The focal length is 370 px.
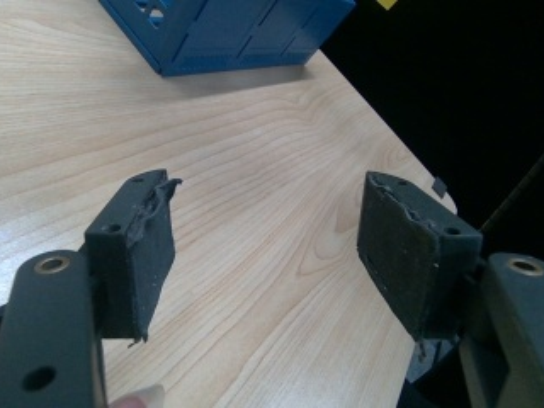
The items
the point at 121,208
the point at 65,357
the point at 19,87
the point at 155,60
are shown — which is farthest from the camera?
the point at 155,60

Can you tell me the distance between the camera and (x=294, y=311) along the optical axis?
22.6cm

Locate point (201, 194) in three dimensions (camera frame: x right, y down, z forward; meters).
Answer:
(-0.045, -0.006, 0.232)

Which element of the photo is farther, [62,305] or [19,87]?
[19,87]

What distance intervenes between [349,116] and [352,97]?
0.058 m

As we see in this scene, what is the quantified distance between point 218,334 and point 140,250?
0.394 feet

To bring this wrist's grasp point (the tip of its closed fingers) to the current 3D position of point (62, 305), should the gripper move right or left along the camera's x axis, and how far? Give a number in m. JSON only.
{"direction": "left", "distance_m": 0.031}

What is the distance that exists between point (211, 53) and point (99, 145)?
13.8cm

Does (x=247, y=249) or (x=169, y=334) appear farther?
(x=247, y=249)

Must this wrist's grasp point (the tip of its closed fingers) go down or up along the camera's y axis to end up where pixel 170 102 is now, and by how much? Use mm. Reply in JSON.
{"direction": "up", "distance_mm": 70}

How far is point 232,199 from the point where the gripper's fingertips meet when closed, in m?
0.142

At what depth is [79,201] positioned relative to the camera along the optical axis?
0.177 metres

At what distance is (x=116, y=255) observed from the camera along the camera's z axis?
74mm

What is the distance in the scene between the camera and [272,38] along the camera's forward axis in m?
0.352

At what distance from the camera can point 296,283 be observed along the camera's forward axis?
0.793 feet

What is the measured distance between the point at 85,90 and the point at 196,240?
11.7 centimetres

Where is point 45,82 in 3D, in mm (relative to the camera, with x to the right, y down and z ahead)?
(-132, -71, 204)

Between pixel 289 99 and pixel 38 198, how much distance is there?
0.283 metres

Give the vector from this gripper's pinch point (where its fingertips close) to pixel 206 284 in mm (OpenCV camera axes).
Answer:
(-32, 48, 89)

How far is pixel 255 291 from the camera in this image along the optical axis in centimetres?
21.6

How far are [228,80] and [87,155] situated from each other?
0.175m

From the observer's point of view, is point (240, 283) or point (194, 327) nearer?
point (194, 327)

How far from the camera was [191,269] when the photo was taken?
0.643 feet

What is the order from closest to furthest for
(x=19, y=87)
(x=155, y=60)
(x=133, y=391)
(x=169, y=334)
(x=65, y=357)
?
(x=65, y=357) → (x=133, y=391) → (x=169, y=334) → (x=19, y=87) → (x=155, y=60)

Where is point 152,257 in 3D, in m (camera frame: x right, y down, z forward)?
(-0.029, 0.013, 0.086)

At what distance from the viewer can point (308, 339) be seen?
8.68 inches

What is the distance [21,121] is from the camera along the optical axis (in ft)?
0.593
